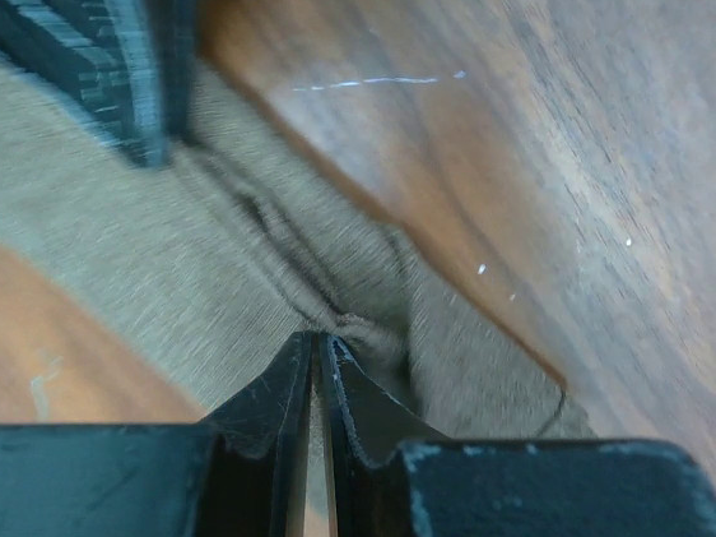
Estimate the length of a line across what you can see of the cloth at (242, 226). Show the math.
Actual span ≈ 8.0 cm
Endpoints: (140, 352), (299, 157)
Span in pixels = √((299 - 140)² + (352 - 157)²) = 252 px
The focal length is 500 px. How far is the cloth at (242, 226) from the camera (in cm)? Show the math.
Distance from the camera = focal length × actual span / span in pixels = 500 × 8.0 / 252 = 15.9 cm
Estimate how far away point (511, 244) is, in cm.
13.8
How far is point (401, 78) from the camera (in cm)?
13.0
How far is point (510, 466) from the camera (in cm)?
3.3
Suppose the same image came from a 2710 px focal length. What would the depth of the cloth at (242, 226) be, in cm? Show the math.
Distance from the camera = focal length × actual span / span in pixels = 2710 × 8.0 / 252 = 86.0 cm
